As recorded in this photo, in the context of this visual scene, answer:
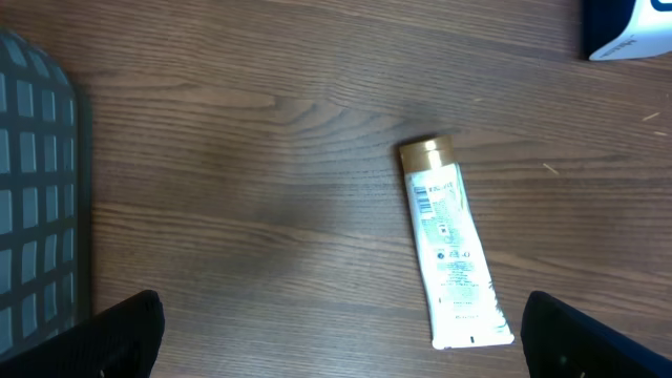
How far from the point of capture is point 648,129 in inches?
14.16

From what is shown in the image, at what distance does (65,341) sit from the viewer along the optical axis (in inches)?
2.58

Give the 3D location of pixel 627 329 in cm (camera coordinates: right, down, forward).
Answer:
(32.0, 15.4, 37.3)

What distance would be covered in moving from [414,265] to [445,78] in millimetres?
190

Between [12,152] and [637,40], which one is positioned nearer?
[12,152]

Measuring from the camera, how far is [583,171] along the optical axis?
357 millimetres

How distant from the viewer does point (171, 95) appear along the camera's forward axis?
0.32 metres

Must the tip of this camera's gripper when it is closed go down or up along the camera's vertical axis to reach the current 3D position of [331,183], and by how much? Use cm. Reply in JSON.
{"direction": "up", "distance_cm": 4.1}

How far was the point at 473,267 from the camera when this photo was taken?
1.033 ft

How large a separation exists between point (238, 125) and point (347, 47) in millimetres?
128

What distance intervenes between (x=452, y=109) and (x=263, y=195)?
0.675 feet

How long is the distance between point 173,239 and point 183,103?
13.0 centimetres

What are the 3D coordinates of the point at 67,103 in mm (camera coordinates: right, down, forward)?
(-221, -71, 275)

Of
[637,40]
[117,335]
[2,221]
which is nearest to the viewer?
[117,335]

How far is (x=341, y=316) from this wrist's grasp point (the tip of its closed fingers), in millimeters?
267

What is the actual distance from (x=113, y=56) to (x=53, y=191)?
0.14m

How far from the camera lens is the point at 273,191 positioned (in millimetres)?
331

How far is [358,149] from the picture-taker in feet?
1.10

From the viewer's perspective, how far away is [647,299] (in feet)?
1.22

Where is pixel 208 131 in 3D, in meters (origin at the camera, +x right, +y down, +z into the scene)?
(-0.123, -0.056, 0.323)

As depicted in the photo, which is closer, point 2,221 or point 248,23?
point 2,221

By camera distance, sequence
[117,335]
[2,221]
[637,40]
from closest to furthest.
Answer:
[117,335], [2,221], [637,40]

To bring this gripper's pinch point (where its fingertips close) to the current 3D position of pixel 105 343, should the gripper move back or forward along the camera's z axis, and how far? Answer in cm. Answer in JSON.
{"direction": "back", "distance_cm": 2.2}

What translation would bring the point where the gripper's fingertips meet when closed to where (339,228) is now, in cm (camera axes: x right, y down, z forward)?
(0.3, 0.4, 24.3)

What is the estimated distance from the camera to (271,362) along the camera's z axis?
34.2 cm

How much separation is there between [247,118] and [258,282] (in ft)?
0.53
